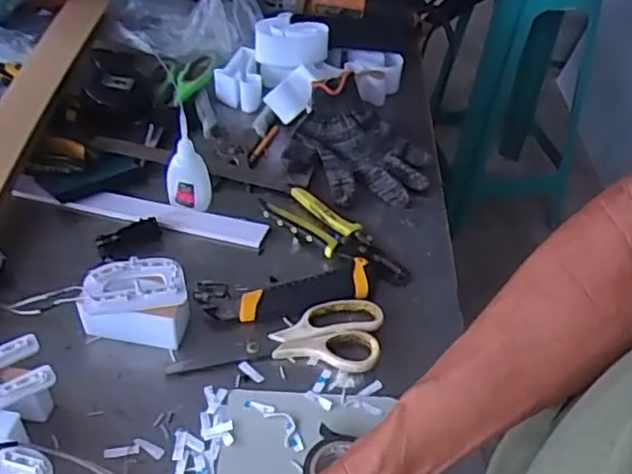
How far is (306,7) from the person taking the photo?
102.7 cm

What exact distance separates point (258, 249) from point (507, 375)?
0.363m

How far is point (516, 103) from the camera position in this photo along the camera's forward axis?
1855 mm

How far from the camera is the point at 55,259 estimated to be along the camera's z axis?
64.5cm

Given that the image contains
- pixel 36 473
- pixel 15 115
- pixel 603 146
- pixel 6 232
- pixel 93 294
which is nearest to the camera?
pixel 36 473

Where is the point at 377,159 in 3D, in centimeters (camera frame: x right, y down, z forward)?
(7.4, -9.4, 78.4)

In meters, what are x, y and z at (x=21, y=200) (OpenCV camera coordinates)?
(-0.306, -0.038, 0.698)

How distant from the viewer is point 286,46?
0.846 metres

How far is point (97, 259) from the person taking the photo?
64.5 centimetres

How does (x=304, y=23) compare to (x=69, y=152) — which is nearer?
(x=69, y=152)

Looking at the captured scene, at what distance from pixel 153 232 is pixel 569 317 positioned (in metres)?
0.441

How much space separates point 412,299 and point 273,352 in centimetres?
14.7

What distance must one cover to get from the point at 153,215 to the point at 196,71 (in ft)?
0.969

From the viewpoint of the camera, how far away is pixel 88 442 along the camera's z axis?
504mm

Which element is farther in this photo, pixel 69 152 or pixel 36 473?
pixel 69 152

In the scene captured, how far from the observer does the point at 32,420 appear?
20.32 inches

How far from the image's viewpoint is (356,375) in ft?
1.826

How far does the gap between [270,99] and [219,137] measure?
78 millimetres

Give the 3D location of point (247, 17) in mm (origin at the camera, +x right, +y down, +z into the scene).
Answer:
(-96, -309, 930)

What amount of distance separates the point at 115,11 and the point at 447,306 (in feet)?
2.093

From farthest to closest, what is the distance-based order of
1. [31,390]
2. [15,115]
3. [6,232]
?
1. [15,115]
2. [6,232]
3. [31,390]

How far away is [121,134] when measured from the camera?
0.808 metres

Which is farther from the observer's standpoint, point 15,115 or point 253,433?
point 15,115
